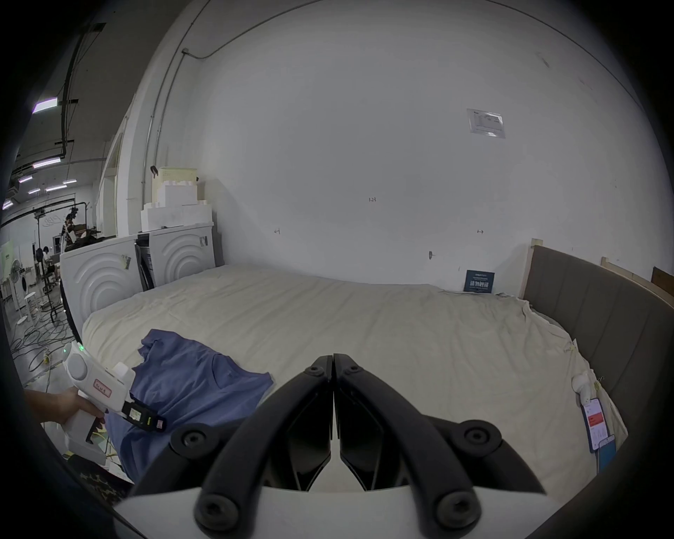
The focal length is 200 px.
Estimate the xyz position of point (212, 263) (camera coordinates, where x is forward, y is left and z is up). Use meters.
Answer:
(1.409, 1.009, 0.051)

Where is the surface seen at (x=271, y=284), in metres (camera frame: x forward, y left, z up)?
(1.015, 0.347, -0.078)

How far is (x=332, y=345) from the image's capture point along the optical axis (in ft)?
1.760

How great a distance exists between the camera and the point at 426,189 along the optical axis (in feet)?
3.032

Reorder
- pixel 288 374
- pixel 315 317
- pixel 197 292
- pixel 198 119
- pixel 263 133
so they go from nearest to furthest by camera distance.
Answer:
1. pixel 288 374
2. pixel 315 317
3. pixel 197 292
4. pixel 263 133
5. pixel 198 119

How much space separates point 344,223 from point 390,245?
291 millimetres

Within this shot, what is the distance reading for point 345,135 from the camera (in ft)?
3.242

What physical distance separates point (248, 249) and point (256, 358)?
115.4 cm

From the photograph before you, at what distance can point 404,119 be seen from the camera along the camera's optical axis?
2.794ft

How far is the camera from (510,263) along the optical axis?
0.832 meters

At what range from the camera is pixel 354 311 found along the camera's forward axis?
74.1 centimetres

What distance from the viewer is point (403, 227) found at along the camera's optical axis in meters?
1.015

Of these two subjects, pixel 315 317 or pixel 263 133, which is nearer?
pixel 315 317

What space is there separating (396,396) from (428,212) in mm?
1055

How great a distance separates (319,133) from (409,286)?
3.406 ft

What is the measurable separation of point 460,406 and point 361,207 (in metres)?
1.005

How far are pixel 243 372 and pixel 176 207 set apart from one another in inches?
52.26

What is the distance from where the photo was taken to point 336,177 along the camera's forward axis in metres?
1.075

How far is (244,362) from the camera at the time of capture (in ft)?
1.443

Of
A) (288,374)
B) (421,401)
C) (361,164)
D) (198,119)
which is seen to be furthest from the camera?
(198,119)

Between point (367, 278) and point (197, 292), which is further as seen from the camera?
point (367, 278)

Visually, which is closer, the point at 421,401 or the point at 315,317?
the point at 421,401

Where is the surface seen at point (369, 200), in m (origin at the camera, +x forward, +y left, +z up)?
(1.045, -0.175, 0.380)
